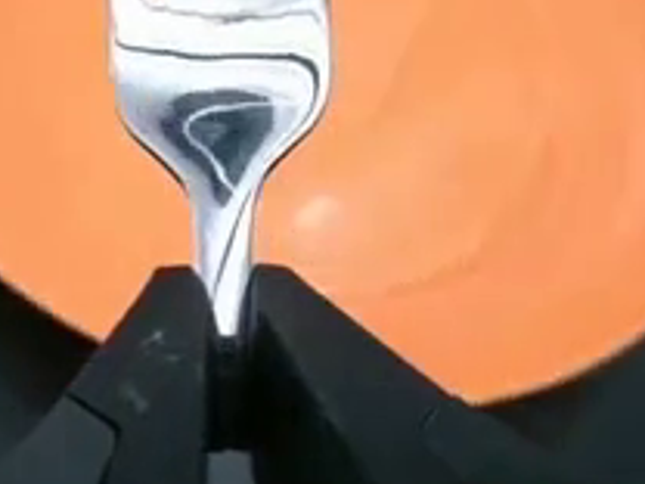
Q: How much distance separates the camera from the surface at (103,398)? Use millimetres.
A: Depth: 75 millimetres.
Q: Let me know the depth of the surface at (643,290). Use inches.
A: 10.6 inches, roughly.
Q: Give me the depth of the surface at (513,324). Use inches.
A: I'd say 10.4 inches.
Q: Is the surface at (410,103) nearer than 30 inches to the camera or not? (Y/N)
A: Y.
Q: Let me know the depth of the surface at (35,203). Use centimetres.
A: Somewhere near 25.5 centimetres.
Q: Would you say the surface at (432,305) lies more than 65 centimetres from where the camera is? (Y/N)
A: N.
